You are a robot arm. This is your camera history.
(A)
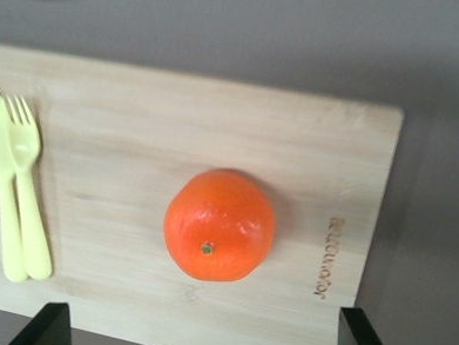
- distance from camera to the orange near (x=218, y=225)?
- 0.289 metres.
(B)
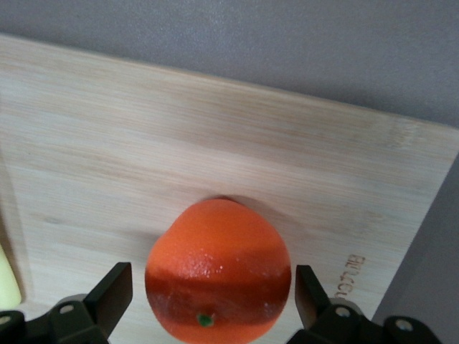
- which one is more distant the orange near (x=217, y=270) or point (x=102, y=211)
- Point (x=102, y=211).
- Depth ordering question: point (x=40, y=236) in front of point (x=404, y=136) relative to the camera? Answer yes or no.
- No.
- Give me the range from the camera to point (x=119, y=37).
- 0.149 metres.
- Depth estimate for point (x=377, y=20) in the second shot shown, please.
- 0.137 metres.
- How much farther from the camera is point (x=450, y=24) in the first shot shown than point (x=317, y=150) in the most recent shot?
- 0.137 metres.
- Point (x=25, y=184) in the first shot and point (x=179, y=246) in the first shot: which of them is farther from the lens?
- Point (x=25, y=184) in the first shot.
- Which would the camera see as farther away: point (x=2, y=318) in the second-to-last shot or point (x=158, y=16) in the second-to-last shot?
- Point (x=2, y=318) in the second-to-last shot.
